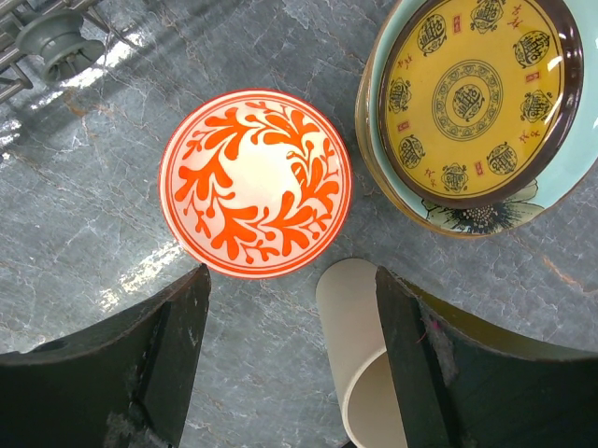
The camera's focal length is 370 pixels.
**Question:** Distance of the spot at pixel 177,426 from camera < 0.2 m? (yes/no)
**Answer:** Yes

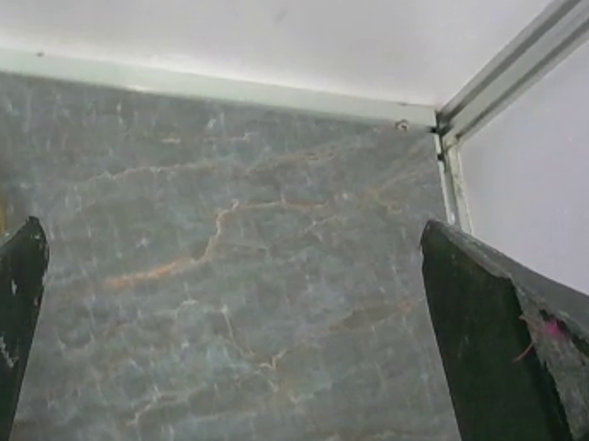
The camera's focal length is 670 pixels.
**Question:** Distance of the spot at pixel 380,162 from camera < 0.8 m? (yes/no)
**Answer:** Yes

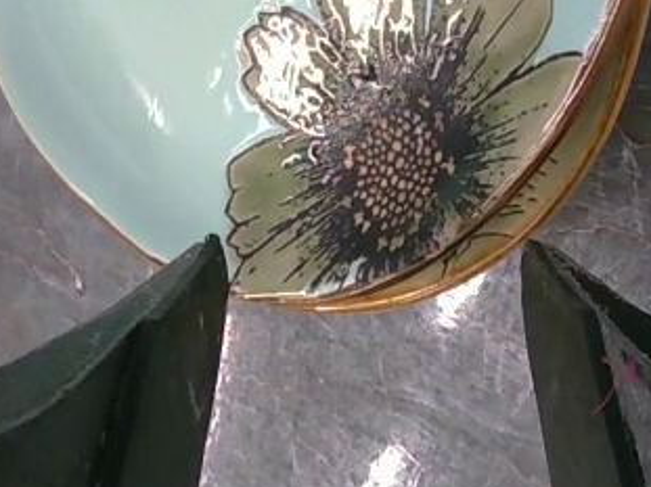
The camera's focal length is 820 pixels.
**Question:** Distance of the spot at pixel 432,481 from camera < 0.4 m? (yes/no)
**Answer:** Yes

